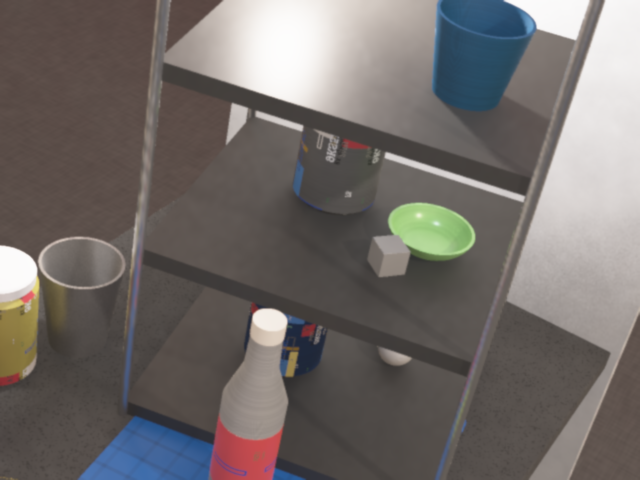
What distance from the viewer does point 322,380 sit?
1.29 metres

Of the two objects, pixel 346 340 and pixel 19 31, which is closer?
pixel 346 340

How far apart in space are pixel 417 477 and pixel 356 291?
22.3 centimetres

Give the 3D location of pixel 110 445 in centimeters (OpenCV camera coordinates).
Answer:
(-21.0, 20.6, 118.3)

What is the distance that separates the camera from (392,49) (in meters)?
1.08

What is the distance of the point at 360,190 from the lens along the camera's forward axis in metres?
1.19

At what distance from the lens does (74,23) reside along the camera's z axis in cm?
340.3

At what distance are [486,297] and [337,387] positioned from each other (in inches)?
9.21

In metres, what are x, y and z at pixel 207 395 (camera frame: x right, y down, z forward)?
(-0.118, 0.164, 1.241)

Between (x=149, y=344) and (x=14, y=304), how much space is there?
0.20m

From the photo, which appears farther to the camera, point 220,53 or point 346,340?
point 346,340

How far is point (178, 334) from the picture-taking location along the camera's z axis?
1.31m

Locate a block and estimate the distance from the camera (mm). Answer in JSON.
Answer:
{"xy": [388, 255], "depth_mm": 1115}

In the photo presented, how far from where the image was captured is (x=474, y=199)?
1273 millimetres

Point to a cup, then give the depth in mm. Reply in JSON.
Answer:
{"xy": [478, 57], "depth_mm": 973}

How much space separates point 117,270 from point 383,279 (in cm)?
31.4

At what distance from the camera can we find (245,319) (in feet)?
4.44

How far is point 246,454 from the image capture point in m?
1.07

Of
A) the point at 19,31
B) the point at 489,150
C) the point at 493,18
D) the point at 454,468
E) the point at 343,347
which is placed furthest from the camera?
the point at 19,31
